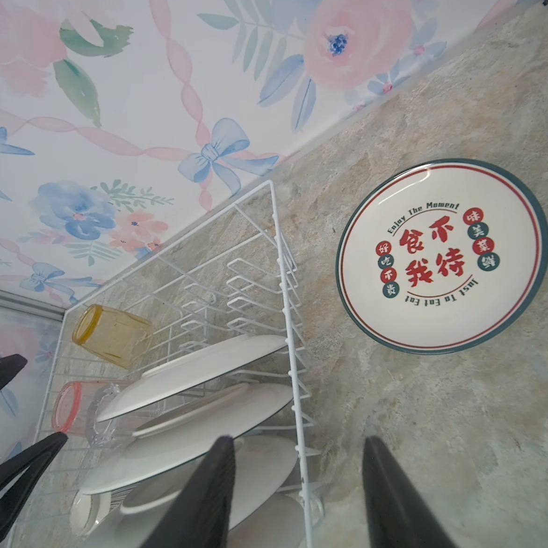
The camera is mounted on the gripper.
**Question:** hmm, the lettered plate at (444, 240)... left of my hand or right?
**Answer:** right

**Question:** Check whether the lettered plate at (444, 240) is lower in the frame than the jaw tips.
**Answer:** no

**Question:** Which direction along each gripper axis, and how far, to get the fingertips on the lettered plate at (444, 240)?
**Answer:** right: 15.7 cm; down: 3.0 cm; forward: 24.4 cm

